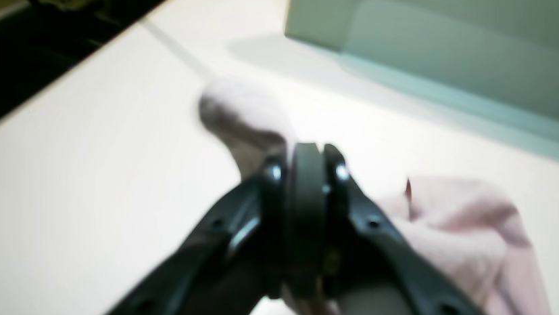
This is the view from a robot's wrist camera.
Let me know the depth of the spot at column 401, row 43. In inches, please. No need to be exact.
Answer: 23 in
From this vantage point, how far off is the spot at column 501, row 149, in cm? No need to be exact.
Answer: 50 cm
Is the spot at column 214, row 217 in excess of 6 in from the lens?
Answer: no
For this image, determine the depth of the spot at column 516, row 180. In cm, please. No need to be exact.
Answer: 45 cm
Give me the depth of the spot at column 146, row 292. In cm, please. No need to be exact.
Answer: 7 cm
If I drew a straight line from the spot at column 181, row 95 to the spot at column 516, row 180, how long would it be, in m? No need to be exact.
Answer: 0.44 m
